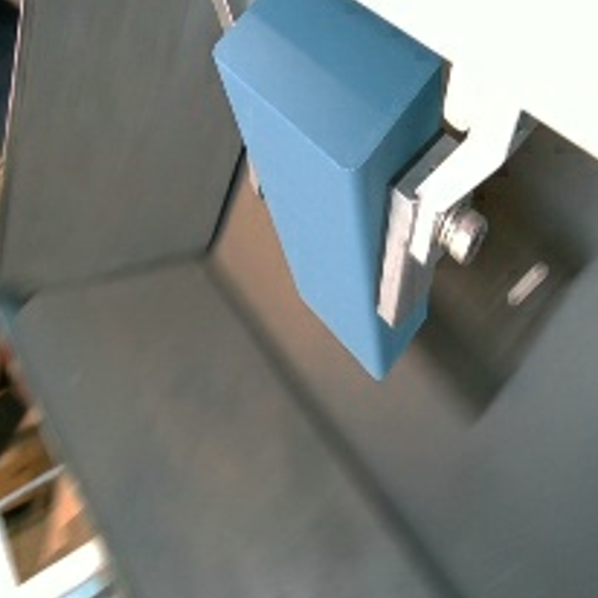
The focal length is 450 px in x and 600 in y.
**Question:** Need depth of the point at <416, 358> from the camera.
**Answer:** Depth: 14.5 in.

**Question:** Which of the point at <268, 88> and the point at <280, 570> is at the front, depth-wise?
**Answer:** The point at <268, 88> is closer.

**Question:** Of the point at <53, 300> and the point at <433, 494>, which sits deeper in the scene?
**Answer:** The point at <53, 300>.

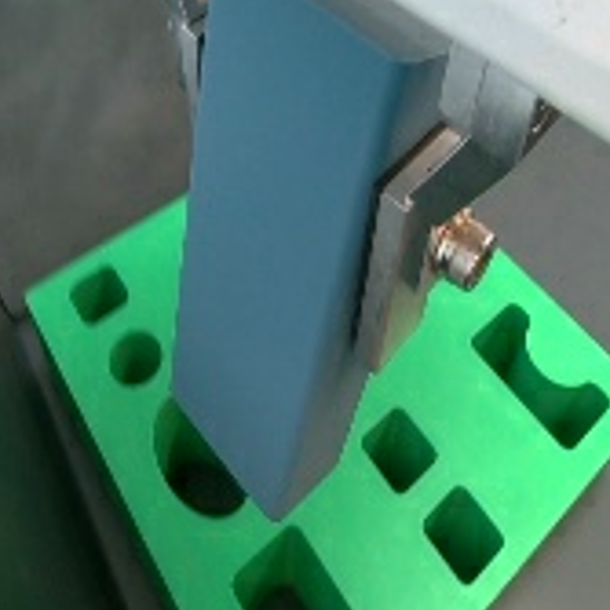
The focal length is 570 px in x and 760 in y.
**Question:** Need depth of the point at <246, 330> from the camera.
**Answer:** Depth: 5.4 in.

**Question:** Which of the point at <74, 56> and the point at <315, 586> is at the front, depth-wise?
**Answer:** The point at <315, 586> is closer.

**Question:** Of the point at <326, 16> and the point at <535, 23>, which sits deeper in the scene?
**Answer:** The point at <326, 16>.

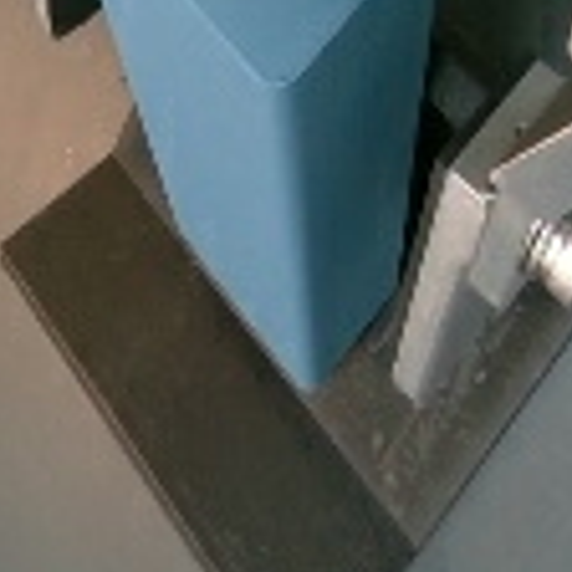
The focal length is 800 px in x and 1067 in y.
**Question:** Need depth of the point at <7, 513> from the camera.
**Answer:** Depth: 10.6 in.

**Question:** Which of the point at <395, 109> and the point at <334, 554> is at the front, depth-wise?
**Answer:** The point at <395, 109> is closer.

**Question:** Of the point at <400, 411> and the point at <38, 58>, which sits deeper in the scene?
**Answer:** The point at <38, 58>.

